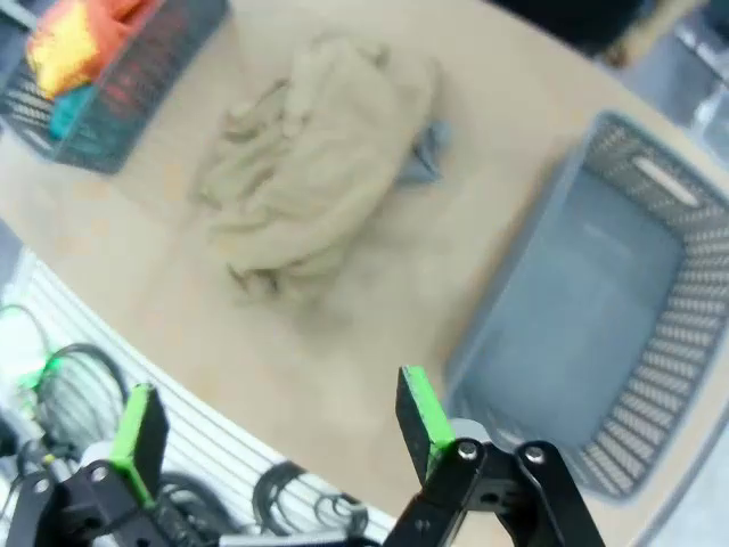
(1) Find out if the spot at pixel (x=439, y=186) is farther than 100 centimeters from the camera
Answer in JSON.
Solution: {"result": false}
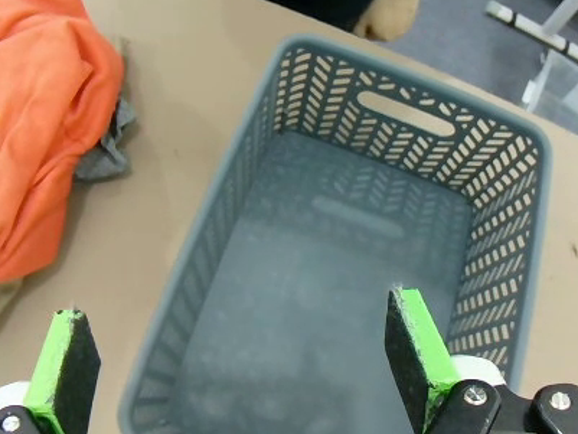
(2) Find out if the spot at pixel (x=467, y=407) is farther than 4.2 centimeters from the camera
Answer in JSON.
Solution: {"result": true}
